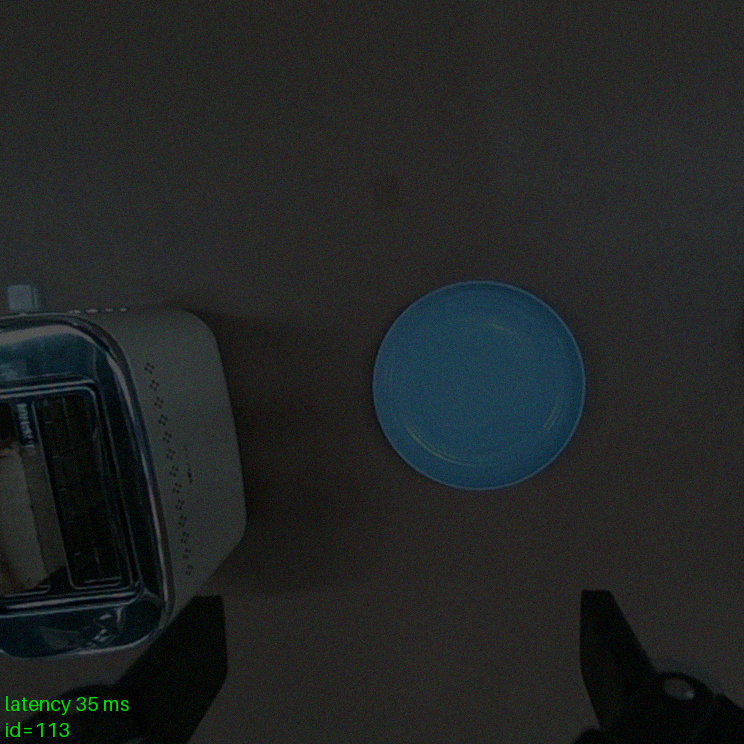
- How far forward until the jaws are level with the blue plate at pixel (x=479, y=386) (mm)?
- 418 mm.
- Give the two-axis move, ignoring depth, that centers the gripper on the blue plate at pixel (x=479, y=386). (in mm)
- 43 mm to the right, 18 mm up.
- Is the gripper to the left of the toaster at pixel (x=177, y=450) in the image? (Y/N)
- N.
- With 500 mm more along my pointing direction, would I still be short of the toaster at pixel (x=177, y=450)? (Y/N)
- N.
